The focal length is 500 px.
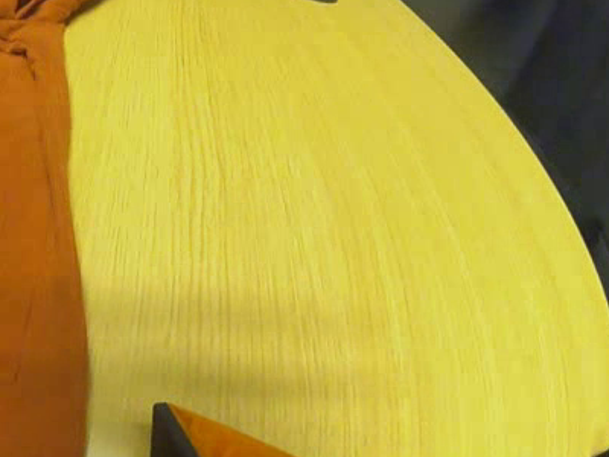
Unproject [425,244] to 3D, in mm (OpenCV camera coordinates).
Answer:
(73, 11, 283)

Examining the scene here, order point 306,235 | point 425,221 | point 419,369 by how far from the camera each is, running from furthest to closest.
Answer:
point 425,221
point 306,235
point 419,369

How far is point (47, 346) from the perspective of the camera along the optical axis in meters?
0.166

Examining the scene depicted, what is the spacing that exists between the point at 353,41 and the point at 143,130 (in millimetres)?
272

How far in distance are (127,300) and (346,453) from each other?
0.401ft

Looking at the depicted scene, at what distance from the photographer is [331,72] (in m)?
0.390

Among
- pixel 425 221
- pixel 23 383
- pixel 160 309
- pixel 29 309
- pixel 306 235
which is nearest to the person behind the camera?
pixel 23 383

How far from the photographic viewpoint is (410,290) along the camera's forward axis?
0.840ft

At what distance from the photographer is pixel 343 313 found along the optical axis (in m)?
0.232

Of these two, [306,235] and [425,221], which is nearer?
[306,235]

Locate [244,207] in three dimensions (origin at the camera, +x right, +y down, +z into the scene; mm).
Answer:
(-32, -12, 255)

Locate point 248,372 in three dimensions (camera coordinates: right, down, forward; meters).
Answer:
(-0.019, 0.066, 0.195)

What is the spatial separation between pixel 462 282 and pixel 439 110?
0.191 meters

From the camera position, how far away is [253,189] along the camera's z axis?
0.266m

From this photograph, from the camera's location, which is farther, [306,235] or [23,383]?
[306,235]

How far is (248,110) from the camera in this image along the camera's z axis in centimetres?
31.6

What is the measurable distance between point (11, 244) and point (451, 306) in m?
0.229

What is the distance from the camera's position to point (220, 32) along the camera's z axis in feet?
1.280

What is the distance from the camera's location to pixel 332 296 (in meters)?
0.236

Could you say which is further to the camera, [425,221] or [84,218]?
[425,221]

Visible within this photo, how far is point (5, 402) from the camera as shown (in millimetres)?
144

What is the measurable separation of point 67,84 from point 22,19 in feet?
0.336

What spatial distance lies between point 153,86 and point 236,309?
188 mm
